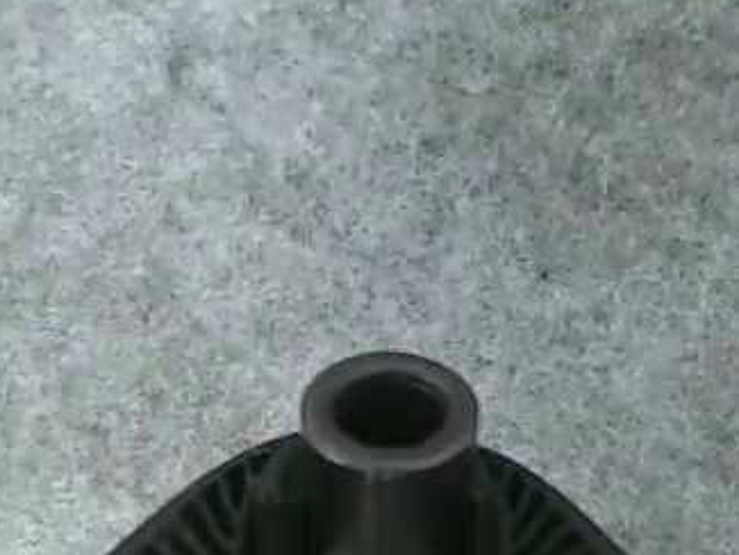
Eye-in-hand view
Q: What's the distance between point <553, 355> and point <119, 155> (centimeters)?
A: Roughly 9.5 cm
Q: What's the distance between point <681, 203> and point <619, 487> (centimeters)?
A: Roughly 5.4 cm
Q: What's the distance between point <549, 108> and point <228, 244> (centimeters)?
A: Roughly 6.8 cm
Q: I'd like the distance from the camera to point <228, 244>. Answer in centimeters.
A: Roughly 20.5 cm
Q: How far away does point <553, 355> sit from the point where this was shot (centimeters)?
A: Roughly 19.2 cm
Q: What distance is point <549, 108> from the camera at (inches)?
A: Roughly 7.6 in
